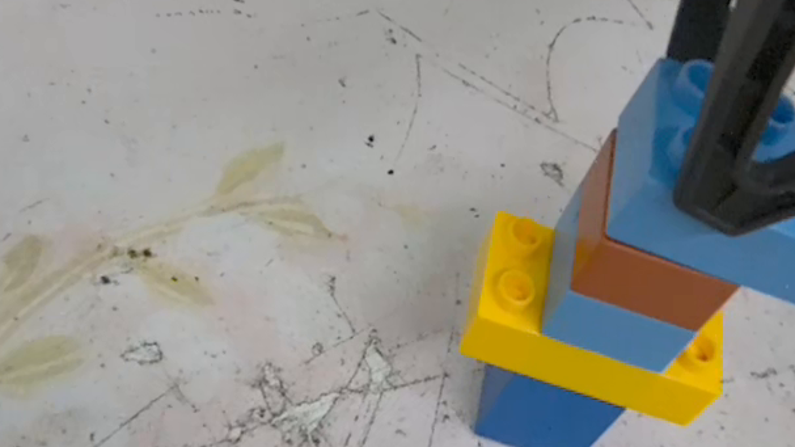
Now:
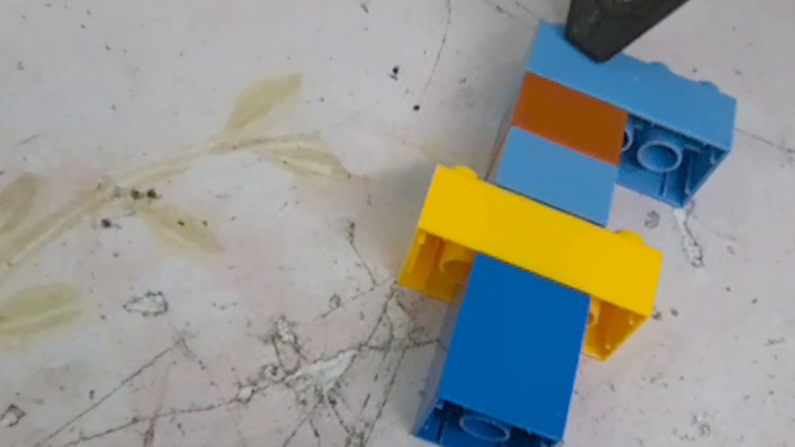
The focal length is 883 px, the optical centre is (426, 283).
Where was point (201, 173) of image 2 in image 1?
[192, 233]
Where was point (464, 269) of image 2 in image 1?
moved
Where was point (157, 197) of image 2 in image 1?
[152, 255]
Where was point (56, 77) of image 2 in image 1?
[59, 148]
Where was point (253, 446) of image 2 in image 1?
out of view
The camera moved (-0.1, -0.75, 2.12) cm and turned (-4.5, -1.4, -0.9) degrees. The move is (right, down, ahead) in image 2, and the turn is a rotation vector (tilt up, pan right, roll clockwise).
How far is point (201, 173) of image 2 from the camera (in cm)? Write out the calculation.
Same point in image 1: (192, 233)
Lens distortion: small
Without the rotation = (192, 233) rotated by (4.5, 1.4, 0.9) degrees = (215, 160)
Disparity in x = 215 - 201 = 14 px
Pixels from centre = 215 - 426 = -211 px
Depth = (focal length * move right - pixels from centre * move ahead) / disparity = (883 * (-0.1) - (-211) * 2.12) / 14 = (-88.3 - (-447.32)) / 14 = 359.02 / 14 = 25.6 cm
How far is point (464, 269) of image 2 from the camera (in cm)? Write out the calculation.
Same point in image 1: it moved, so can't triangulate
Estimated depth ≈ 23.1 cm
